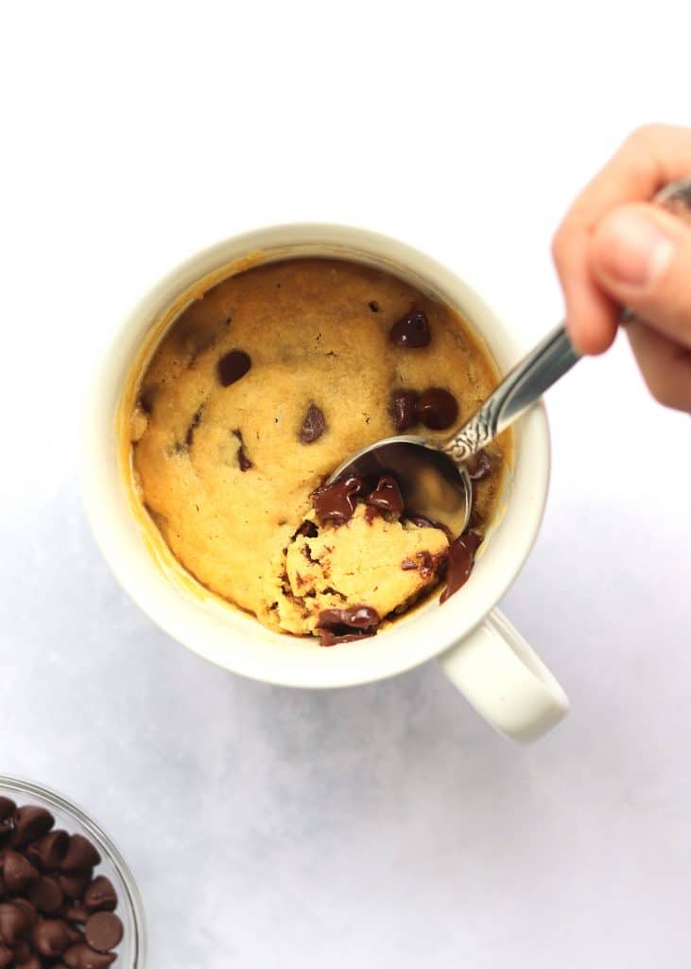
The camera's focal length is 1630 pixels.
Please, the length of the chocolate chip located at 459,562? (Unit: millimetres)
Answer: Approximately 16 millimetres.
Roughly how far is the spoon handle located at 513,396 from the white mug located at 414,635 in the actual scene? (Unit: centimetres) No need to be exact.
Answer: Approximately 5 centimetres.
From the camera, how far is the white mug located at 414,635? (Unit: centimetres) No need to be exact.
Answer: Approximately 33 centimetres.
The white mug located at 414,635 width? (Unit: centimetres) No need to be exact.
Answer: Approximately 9 centimetres.
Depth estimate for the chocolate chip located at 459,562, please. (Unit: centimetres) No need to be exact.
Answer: Approximately 35 centimetres.
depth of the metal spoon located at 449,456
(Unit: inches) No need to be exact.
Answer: Approximately 14 inches.
